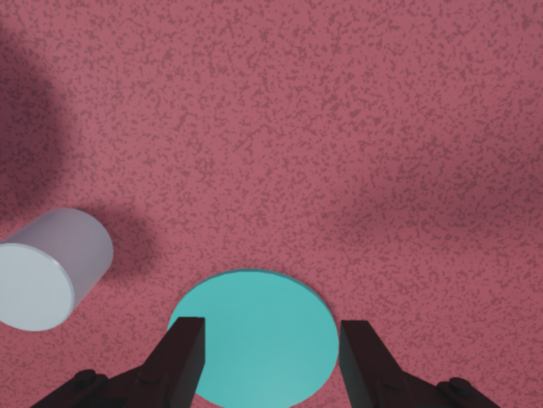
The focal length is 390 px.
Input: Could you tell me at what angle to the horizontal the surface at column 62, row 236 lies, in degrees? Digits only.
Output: 90
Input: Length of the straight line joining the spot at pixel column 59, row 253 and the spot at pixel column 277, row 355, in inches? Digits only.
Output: 5.2
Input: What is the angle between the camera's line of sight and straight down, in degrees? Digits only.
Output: 20
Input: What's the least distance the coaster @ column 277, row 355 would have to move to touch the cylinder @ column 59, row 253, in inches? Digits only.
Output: 1.7
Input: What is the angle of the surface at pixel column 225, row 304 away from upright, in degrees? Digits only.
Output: 90
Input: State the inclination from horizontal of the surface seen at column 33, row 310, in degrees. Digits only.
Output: 0
